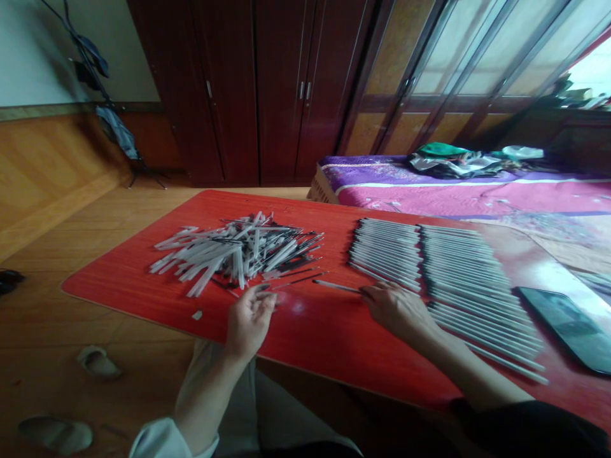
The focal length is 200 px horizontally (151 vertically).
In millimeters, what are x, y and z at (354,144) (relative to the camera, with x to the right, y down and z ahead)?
(432, -1023, 1893)

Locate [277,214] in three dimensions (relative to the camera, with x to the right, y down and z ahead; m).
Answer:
(-0.088, -0.059, 0.594)

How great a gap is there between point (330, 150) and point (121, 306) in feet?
6.597

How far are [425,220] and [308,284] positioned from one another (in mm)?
455

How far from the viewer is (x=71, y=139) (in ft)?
4.378

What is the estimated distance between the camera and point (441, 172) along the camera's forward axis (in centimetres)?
141.1

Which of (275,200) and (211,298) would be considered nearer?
(211,298)

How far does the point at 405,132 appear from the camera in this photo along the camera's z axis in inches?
73.97

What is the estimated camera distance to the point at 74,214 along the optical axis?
56.35 inches

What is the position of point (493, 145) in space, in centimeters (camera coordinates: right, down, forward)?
(169.1, -102.3, 212.7)

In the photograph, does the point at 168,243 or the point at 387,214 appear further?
the point at 387,214

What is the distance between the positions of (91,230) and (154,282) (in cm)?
163.9

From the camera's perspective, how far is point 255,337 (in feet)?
0.837

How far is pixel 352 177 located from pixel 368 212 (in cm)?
77.6

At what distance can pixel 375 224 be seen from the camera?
0.590m

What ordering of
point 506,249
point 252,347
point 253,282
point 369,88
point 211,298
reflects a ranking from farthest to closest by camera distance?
point 369,88 → point 506,249 → point 253,282 → point 211,298 → point 252,347

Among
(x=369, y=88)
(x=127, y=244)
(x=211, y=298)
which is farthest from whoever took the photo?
(x=369, y=88)

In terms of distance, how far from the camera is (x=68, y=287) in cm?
32.4

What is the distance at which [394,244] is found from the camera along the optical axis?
1.717 ft

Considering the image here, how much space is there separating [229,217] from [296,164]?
5.359 ft

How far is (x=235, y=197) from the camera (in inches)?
26.03

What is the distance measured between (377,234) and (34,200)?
2366mm

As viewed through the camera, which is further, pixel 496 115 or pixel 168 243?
pixel 496 115
